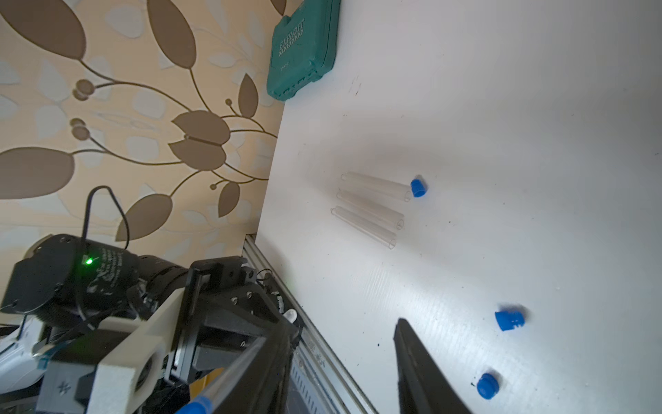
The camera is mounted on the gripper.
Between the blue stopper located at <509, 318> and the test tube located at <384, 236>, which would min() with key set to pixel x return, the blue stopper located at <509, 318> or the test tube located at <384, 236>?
The test tube
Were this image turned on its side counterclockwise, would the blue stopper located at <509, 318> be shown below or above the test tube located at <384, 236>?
Above
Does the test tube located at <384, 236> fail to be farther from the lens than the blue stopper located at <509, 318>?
No
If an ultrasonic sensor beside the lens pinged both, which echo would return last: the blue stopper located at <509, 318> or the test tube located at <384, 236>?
The test tube
